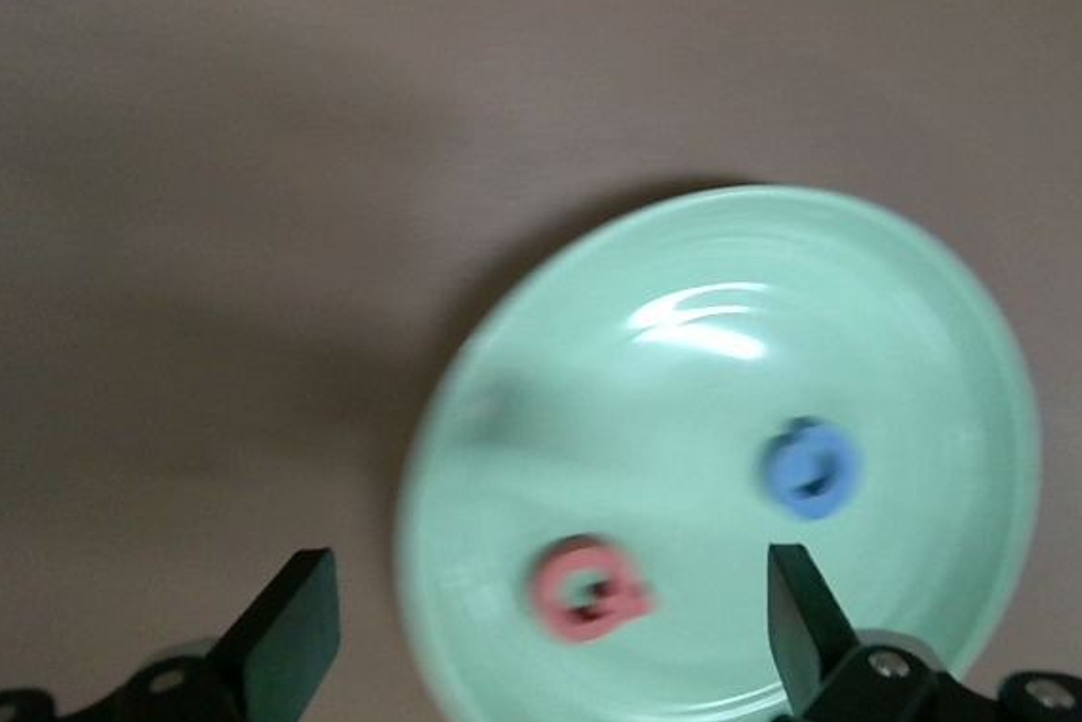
Which side edge of the image does the pink letter near (591, 587) fail to be nearer to than the blue letter near (810, 469), left or right? Return JSON.
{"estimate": "right"}
Suppose each object is pasted where the other one was. Is the blue letter near (810, 469) now to the right or left of the pink letter near (591, 587)? Return JSON.
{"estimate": "left"}
Looking from the bottom of the picture upward, is the pink letter near (591, 587) seen earlier than the blue letter near (810, 469)? Return JSON.
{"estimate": "yes"}
